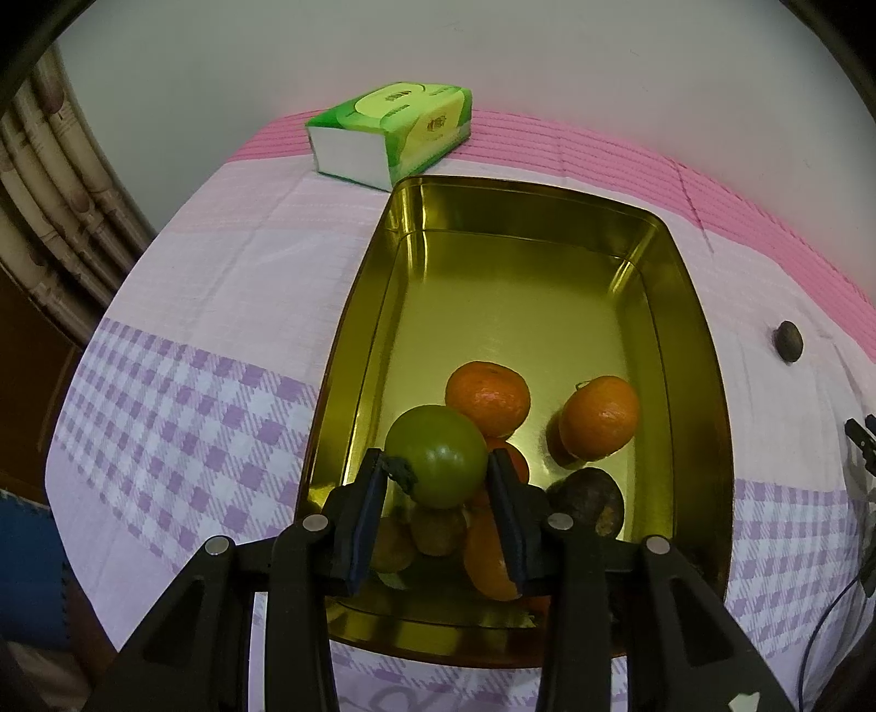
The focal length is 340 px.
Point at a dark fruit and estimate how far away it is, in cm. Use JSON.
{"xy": [588, 495], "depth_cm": 12.0}
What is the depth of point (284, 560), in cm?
6.1
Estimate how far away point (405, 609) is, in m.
0.13
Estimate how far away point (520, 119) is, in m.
0.32
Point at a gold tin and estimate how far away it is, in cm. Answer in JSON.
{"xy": [558, 285], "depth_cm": 20.0}
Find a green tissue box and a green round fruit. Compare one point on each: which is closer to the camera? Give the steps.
Green tissue box: at (381, 137), depth ≈ 20.6 cm
Green round fruit: at (433, 451), depth ≈ 10.2 cm
Depths: 10.2 < 20.6
Answer: green round fruit
